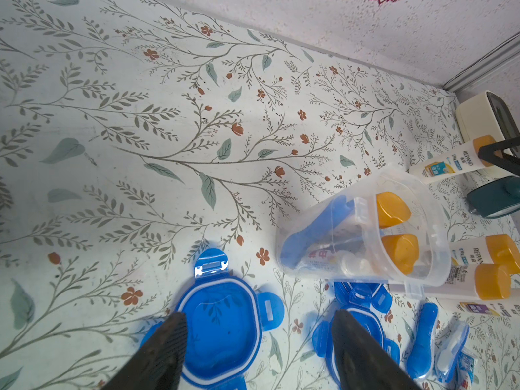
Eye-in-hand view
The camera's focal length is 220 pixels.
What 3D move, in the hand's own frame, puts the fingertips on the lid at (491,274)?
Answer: 22.8cm to the right / 7.9cm down / 10.4cm forward
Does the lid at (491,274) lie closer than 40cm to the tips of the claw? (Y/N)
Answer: Y
